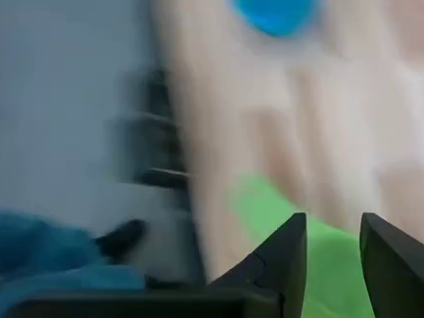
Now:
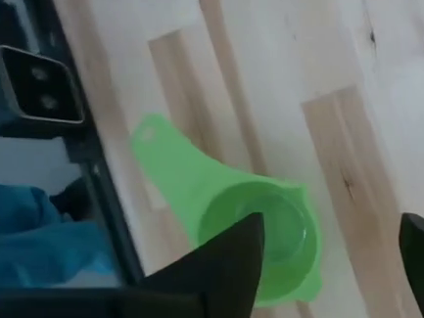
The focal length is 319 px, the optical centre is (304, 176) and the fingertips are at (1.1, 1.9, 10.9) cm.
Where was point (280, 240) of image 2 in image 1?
[351, 294]
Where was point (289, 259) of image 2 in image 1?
[359, 316]
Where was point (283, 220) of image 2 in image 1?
[355, 274]
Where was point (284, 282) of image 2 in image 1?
out of view
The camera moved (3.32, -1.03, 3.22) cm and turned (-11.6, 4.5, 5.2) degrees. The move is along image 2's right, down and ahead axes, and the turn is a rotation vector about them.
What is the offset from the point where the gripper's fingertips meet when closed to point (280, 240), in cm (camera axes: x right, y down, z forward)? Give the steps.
In image 1: (351, 294)
Lens distortion: small
Without the rotation = (351, 294) rotated by (11.6, -4.5, -5.2) degrees = (331, 221)
Shift in x = 331 - 280 = 51 px
Pixels from centre = 331 - 304 = 27 px
Depth = (focal length × move right - pixels from centre × move ahead) / shift = (319 × 3.32 - 27 × 3.22) / 51 = (1059.08 - 86.94) / 51 = 972.14 / 51 = 19.1 cm
Right of the camera = (x - centre x) × depth / focal length = (280 - 304) × 19.1 / 319 = -1.4 cm
Down from the camera = (y - centre y) × depth / focal length = (240 - 176) × 19.1 / 319 = 3.8 cm
Offset = (right, down, depth) - fingertips = (-1.4, 3.8, 19.1) - (1.1, 1.9, 10.9) = (-2.5, 1.9, 8.2) cm
Between the fingers? no
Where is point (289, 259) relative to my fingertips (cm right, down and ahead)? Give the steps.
In image 1: (359, 316)
Lens distortion: small
Without the rotation = (359, 316) rotated by (11.6, -4.5, -5.2) degrees = (340, 239)
Shift in x = 340 - 289 = 51 px
Pixels from centre = 340 - 304 = 36 px
Depth = (focal length × move right - pixels from centre × move ahead) / shift = (319 × 3.32 - 36 × 3.22) / 51 = (1059.08 - 115.92) / 51 = 943.16 / 51 = 18.5 cm
Right of the camera = (x - centre x) × depth / focal length = (289 - 304) × 18.5 / 319 = -0.9 cm
Down from the camera = (y - centre y) × depth / focal length = (259 - 176) × 18.5 / 319 = 4.8 cm
Offset = (right, down, depth) - fingertips = (-0.9, 4.8, 18.5) - (1.1, 1.9, 10.9) = (-2.0, 2.9, 7.6) cm
Between the fingers? no
